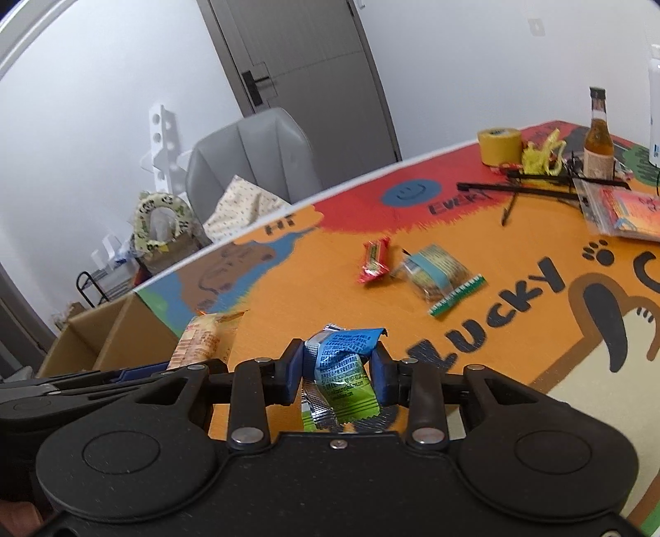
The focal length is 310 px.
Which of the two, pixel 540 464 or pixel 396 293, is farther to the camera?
pixel 396 293

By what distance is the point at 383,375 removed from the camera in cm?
10.1

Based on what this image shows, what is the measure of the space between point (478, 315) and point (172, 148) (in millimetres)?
1877

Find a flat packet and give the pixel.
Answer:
(623, 209)

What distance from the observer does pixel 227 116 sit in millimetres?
1574

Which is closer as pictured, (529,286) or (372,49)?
(529,286)

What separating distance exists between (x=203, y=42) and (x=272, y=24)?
0.413 meters

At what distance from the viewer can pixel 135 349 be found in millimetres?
228

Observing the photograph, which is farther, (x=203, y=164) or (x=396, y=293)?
(x=203, y=164)

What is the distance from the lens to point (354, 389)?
0.120 metres

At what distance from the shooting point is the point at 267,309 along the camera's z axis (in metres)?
0.340

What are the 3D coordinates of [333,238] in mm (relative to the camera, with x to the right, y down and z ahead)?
(-7, -46, 412)

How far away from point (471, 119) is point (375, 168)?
0.995m

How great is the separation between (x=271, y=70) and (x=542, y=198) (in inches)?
67.47

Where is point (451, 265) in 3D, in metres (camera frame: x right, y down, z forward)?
(0.102, -0.007, 0.266)

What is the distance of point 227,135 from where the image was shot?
3.187ft

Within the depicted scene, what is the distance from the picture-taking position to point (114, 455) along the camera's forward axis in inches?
1.59

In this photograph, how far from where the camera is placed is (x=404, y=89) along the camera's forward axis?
4.689 feet
